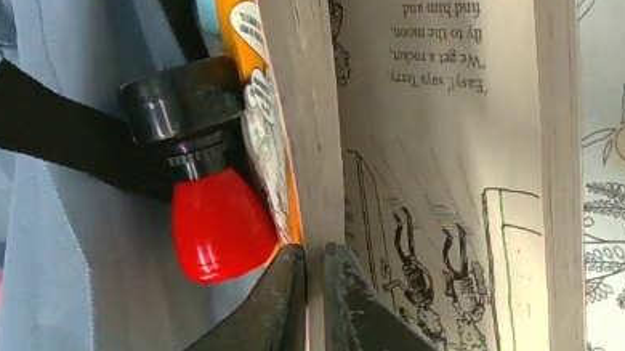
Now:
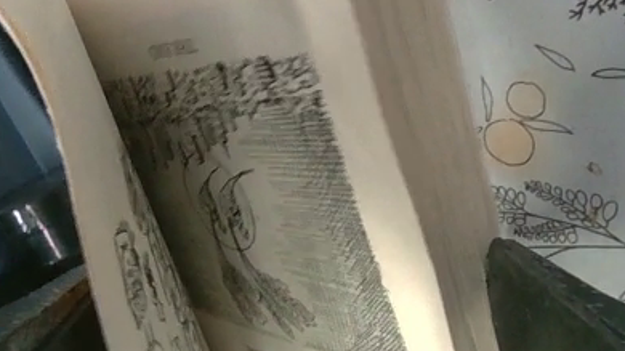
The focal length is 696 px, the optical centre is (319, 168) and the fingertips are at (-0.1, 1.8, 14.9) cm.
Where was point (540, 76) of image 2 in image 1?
out of view
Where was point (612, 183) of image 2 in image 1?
out of view
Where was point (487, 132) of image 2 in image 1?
[620, 134]
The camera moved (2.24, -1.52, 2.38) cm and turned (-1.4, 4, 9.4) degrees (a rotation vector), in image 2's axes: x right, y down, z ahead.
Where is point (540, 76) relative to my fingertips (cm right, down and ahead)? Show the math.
In image 1: out of view, so can't triangulate
Depth ≈ 13.0 cm
Right of the camera = (x − centre x) × depth / focal length = (540 − 319) × 13.0 / 696 = 4.1 cm
Down from the camera = (y − centre y) × depth / focal length = (76 − 168) × 13.0 / 696 = -1.7 cm
From the fingertips = (right, down, depth) − fingertips = (4.1, -1.7, 13.0) − (-0.1, 1.8, 14.9) = (4.2, -3.5, -1.9) cm
Between the fingers? no
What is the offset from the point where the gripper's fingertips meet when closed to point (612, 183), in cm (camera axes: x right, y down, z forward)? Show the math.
In image 1: out of view, so can't triangulate
Depth ≈ 13.0 cm
Right of the camera = (x − centre x) × depth / focal length = (612 − 319) × 13.0 / 696 = 5.5 cm
Down from the camera = (y − centre y) × depth / focal length = (183 − 168) × 13.0 / 696 = 0.3 cm
From the fingertips = (right, down, depth) − fingertips = (5.5, 0.3, 13.0) − (-0.1, 1.8, 14.9) = (5.6, -1.5, -1.9) cm
Between the fingers? no
